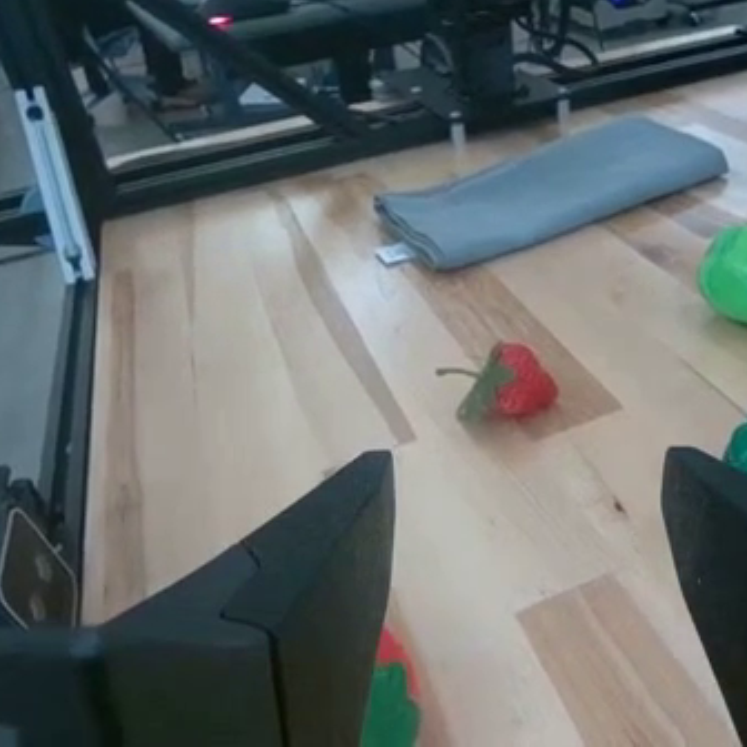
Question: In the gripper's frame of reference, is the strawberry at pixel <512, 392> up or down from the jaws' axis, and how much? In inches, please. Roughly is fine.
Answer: 3 in down

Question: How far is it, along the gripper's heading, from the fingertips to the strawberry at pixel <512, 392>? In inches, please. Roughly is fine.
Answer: Approximately 7 in

